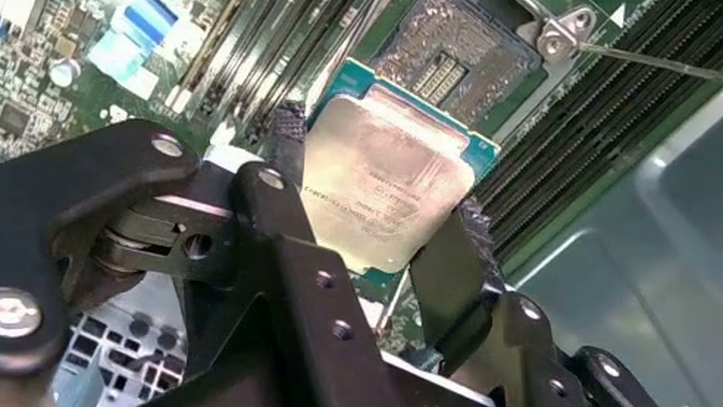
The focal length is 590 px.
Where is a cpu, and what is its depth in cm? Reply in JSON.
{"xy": [397, 165], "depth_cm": 14.2}
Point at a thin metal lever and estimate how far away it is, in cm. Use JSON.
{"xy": [669, 63], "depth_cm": 21.3}
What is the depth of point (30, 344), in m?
0.060
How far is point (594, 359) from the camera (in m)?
0.113
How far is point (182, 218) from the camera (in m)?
0.101
